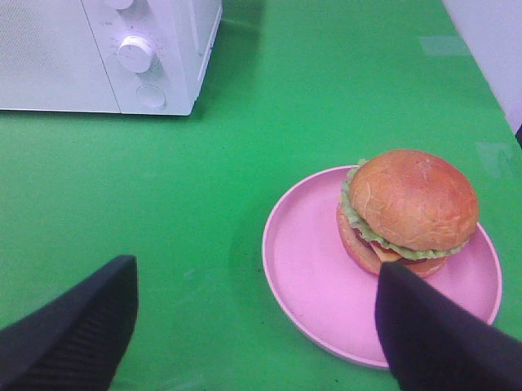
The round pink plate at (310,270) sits 28 cm from the gripper's fingertips.
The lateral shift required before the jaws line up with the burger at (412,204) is 12 cm to the right.
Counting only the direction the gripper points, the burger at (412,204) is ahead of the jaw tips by 19 cm.
